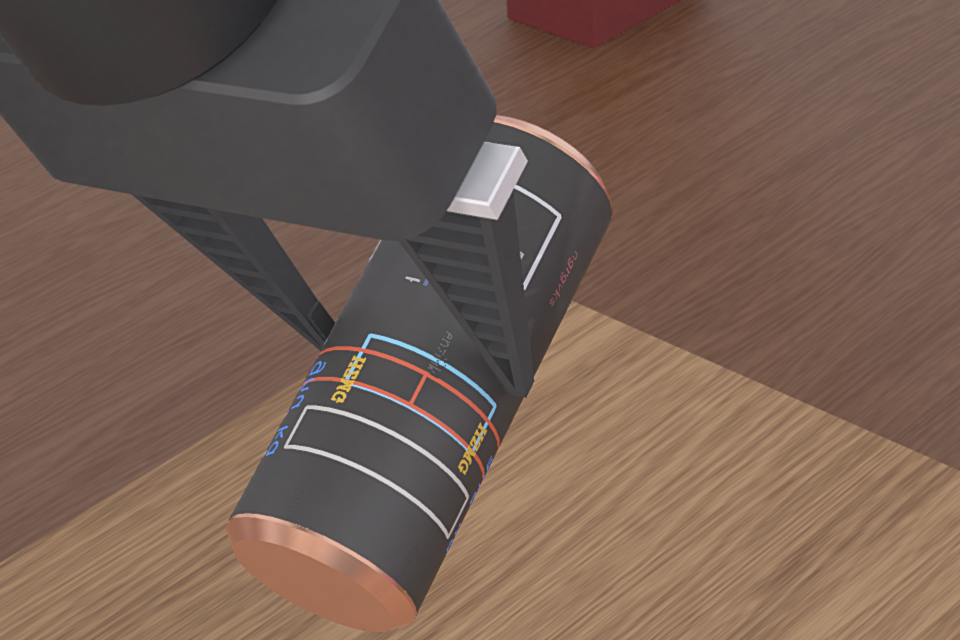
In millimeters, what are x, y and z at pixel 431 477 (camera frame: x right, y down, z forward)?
(-12, 39, 568)

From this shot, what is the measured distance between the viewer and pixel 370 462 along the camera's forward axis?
0.562 meters

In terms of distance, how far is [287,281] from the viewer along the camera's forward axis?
0.592 metres

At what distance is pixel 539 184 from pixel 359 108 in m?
0.143

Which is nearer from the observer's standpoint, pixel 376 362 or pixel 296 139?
pixel 296 139

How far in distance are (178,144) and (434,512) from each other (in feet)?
0.407

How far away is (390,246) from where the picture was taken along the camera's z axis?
59.8 cm

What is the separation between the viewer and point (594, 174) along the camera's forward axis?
1.997 ft

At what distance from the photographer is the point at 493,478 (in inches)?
41.33

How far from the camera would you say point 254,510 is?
0.563 meters

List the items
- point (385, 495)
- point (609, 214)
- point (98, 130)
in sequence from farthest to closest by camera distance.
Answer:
point (609, 214)
point (385, 495)
point (98, 130)

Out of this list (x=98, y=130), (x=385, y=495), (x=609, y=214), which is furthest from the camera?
(x=609, y=214)

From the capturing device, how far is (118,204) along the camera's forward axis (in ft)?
9.848

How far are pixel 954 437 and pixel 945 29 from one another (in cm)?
101.6

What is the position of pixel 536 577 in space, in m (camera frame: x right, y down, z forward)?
(0.024, 0.111, 0.988)

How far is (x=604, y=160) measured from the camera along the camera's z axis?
3.039 m

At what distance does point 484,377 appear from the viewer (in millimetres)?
580

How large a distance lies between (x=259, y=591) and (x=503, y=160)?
526mm

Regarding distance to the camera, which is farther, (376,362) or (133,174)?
(376,362)

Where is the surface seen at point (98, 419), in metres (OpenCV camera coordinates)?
(-0.431, 0.113, 2.587)

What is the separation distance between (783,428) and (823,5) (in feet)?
7.943

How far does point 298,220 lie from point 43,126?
0.215 ft

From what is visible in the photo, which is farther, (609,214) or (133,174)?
(609,214)
